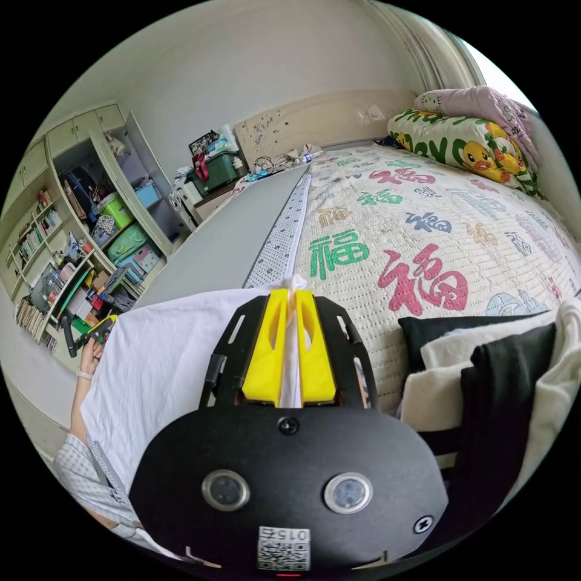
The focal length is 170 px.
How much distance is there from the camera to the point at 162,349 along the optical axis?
0.967ft

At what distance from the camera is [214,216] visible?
0.933 meters

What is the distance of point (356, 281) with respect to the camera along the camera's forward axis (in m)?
0.265

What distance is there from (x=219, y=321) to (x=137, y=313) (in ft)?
1.423

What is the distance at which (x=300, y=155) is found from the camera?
1.381 metres

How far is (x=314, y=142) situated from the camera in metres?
1.674

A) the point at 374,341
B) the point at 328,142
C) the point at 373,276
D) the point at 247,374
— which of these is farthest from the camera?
the point at 328,142

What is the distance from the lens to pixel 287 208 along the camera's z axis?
564 millimetres

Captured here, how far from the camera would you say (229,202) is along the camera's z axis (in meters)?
1.119

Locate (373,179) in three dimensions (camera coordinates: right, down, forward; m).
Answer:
(0.337, -0.456, 0.543)

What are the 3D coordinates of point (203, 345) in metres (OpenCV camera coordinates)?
(-0.147, 0.088, 0.264)

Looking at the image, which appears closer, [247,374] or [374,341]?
[247,374]

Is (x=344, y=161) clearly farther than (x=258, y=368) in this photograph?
Yes

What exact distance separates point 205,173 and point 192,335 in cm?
237.5

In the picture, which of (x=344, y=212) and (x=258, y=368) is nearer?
(x=258, y=368)

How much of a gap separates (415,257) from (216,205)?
222.6 cm

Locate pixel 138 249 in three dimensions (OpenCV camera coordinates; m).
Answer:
(-2.449, -0.729, 2.088)

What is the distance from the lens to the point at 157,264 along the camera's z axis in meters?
2.366

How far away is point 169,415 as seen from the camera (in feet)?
0.654

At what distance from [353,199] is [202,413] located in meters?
0.590

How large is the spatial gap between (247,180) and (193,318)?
190.5cm

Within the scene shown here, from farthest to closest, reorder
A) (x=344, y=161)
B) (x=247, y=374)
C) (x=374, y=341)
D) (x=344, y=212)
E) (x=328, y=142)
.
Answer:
(x=328, y=142)
(x=344, y=161)
(x=344, y=212)
(x=374, y=341)
(x=247, y=374)

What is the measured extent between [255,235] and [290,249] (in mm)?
168
